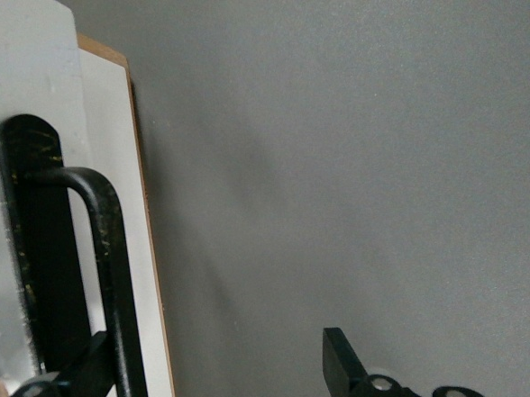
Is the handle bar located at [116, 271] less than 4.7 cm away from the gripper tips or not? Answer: No.
